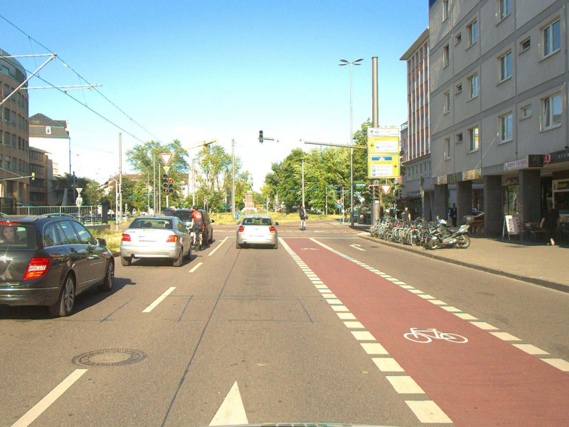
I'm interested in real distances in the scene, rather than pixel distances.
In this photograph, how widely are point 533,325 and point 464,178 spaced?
26468mm

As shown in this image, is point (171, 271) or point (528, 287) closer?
point (528, 287)

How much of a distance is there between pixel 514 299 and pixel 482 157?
69.8 ft

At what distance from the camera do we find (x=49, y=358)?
6.10 metres

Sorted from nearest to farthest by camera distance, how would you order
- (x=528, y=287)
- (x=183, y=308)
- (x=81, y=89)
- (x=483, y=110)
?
(x=183, y=308), (x=528, y=287), (x=81, y=89), (x=483, y=110)

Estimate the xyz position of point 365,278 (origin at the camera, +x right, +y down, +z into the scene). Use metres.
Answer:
(1.92, 1.47, 13.68)

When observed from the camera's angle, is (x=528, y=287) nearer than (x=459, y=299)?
No

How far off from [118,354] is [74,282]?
2770 mm

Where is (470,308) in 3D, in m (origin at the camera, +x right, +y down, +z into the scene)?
(3.10, 1.51, 9.64)

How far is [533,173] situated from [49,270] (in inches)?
925

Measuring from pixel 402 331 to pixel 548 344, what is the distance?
1.76 m

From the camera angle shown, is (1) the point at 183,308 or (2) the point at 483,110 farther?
(2) the point at 483,110

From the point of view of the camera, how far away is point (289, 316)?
860cm

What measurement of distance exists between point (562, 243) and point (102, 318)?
20.3 metres

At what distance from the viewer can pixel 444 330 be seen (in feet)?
25.4

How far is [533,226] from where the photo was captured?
1007 inches

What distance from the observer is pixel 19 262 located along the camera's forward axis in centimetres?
755

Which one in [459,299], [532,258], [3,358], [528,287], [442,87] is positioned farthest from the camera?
[442,87]

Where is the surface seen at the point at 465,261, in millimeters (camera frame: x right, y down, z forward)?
(5622, 1411, 17969)

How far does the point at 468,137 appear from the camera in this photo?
32.8 metres

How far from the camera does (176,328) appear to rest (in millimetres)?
7777

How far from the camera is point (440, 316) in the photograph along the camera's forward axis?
8.89 metres

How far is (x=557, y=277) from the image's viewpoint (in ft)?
42.8
